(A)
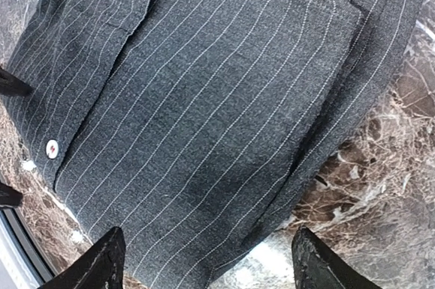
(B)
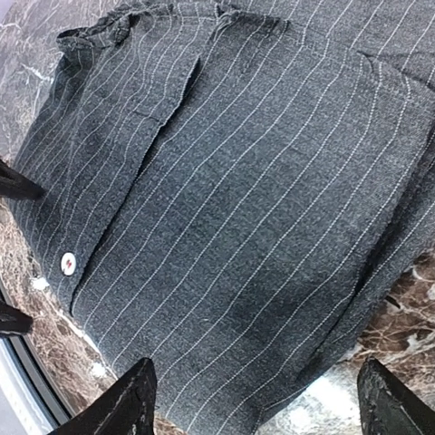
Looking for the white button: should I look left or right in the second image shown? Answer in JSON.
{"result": "left"}
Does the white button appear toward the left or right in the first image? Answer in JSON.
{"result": "left"}
